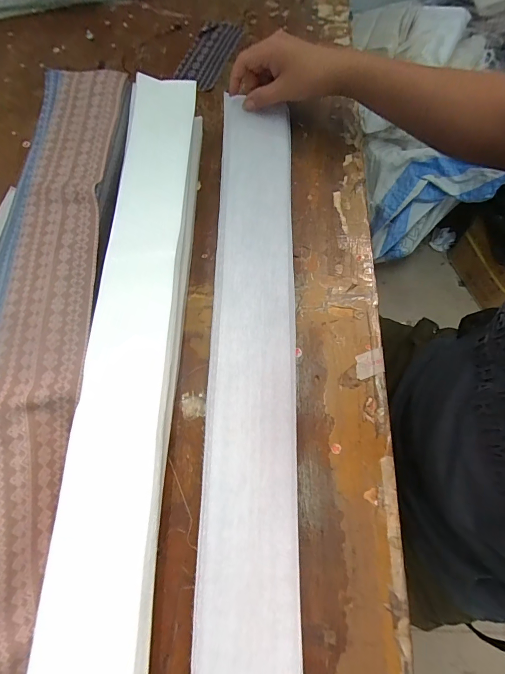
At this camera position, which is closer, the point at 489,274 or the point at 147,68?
the point at 147,68

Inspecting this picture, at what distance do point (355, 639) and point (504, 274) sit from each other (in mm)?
988

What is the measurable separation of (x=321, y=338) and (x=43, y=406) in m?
0.261

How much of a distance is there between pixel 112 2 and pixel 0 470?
70.6 cm

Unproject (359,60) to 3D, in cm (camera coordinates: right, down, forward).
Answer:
(11.6, -29.8, 35.5)

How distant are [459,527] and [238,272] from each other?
0.328m

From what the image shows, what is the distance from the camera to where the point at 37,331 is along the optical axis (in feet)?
1.024

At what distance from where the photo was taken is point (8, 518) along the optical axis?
0.271 m

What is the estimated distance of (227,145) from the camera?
0.415 metres

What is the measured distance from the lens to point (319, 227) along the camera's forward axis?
40.0 centimetres

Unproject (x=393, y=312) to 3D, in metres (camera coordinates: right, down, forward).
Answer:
(0.479, -0.083, 1.128)

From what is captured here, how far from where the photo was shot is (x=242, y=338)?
1.113 ft

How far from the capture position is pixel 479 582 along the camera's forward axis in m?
0.352

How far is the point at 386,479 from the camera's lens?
309 mm

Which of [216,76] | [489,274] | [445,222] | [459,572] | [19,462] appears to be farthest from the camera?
[445,222]

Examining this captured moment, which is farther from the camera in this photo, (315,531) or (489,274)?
(489,274)

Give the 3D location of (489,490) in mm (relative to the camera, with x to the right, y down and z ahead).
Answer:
(201, 129, 284)

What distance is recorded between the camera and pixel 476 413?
0.965ft

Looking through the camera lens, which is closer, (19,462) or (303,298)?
(19,462)

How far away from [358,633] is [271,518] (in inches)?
4.40

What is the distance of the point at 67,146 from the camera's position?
0.382 metres

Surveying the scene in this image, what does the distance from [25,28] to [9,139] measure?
0.768 ft

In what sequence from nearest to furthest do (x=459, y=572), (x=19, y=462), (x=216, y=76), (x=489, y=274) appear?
(x=19, y=462), (x=459, y=572), (x=216, y=76), (x=489, y=274)
